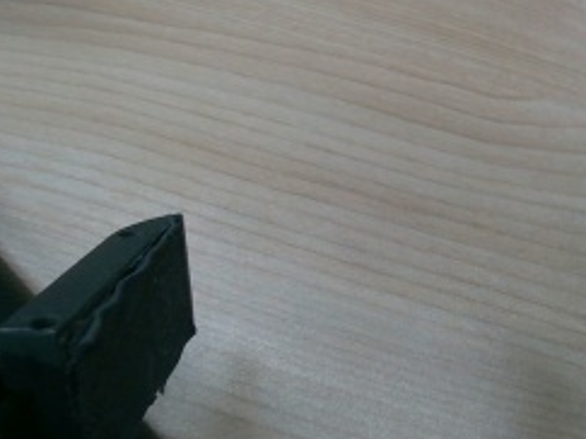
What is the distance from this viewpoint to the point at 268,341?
0.12 metres

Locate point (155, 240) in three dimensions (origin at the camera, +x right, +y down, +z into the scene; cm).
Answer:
(-2.1, 0.3, 8.5)

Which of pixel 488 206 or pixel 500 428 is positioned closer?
pixel 500 428

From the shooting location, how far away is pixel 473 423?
4.24 inches

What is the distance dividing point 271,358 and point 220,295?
20mm

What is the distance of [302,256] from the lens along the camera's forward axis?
132 millimetres

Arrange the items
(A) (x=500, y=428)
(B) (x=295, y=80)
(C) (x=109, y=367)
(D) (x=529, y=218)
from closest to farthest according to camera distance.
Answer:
(C) (x=109, y=367) < (A) (x=500, y=428) < (D) (x=529, y=218) < (B) (x=295, y=80)

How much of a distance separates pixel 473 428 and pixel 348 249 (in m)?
0.05

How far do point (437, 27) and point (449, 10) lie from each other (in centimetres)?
1.0

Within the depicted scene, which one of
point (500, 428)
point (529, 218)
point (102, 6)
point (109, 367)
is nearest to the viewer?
point (109, 367)

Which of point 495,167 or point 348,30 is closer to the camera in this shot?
point 495,167

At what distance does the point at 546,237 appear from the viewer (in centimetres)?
12.7

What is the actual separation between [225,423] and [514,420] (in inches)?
2.40

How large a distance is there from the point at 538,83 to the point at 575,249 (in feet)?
0.19

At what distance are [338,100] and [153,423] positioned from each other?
0.10 metres

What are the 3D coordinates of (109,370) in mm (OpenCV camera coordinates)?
(-23, 19, 71)

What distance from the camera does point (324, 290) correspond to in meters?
0.13

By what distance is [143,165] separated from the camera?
0.15 metres

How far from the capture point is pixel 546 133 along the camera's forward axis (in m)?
0.14

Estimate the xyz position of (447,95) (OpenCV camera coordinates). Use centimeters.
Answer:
(4.7, -3.8, 15.5)

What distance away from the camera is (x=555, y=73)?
0.512ft

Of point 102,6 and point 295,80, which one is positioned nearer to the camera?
point 295,80

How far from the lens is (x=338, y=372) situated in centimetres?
11.6
